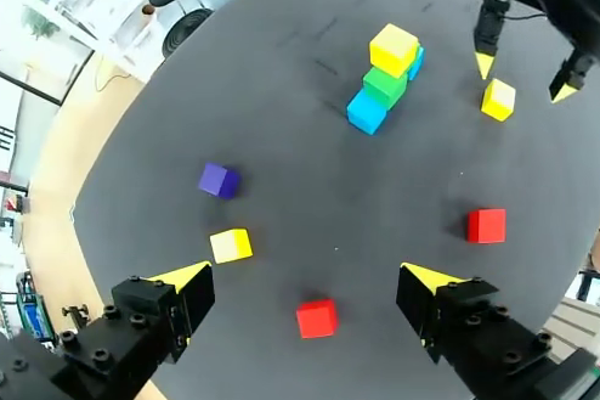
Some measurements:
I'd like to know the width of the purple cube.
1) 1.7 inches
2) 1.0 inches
1
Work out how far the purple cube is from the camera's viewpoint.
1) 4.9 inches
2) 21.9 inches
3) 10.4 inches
3
